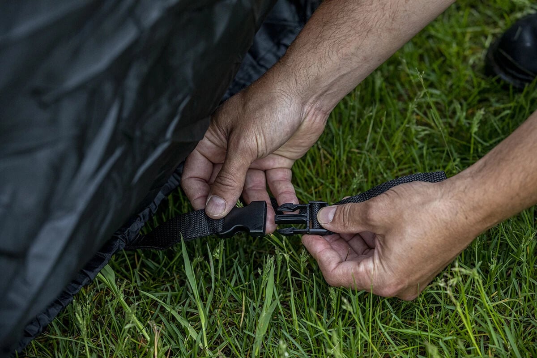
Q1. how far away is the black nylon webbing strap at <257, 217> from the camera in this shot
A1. 0.512 metres

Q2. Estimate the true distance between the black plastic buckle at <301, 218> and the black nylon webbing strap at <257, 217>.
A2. 0.029 metres

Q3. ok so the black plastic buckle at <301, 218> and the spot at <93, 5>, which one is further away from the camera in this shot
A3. the black plastic buckle at <301, 218>

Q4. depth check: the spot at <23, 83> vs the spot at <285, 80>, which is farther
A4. the spot at <285, 80>

